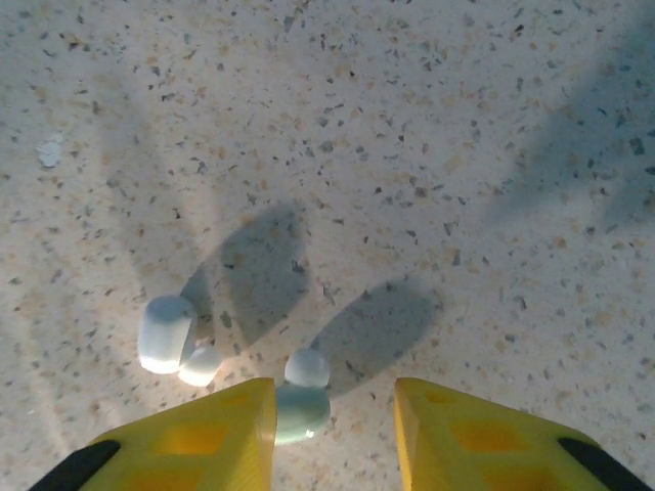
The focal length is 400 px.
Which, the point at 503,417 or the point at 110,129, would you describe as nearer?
the point at 503,417

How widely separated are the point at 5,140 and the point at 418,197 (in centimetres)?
12.4

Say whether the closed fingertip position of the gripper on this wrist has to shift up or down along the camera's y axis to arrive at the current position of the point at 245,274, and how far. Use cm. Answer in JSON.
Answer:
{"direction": "up", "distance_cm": 2.7}

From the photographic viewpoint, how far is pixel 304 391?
10.7 cm

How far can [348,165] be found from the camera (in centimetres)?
11.3

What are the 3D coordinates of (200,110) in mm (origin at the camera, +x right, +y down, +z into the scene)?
(-37, -40, 115)

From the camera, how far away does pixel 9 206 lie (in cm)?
12.1

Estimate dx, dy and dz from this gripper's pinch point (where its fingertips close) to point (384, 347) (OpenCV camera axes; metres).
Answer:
(0.015, -0.006, 0.023)

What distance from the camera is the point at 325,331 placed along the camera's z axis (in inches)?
4.60

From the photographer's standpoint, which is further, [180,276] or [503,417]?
[180,276]

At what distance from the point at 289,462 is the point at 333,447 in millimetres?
14

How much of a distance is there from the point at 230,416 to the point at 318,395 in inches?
1.60

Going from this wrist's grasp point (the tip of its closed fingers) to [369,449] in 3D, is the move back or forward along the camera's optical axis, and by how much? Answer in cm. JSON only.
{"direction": "forward", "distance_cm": 2.6}

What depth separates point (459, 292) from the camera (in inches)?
4.46

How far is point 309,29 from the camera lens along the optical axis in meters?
0.111

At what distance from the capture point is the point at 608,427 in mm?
113

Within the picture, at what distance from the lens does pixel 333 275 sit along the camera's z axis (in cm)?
11.5

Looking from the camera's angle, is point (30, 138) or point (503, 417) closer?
point (503, 417)

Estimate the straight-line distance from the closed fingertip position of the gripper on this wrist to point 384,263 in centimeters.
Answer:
4.0

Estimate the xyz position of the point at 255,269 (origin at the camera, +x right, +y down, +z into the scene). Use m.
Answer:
(-0.021, 0.006, 0.117)

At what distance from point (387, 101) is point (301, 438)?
96 millimetres

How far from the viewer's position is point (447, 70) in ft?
0.357

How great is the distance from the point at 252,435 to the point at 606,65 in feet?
0.410

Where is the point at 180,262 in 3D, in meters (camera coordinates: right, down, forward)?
(-0.044, 0.004, 0.118)

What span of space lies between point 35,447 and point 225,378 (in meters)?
0.067
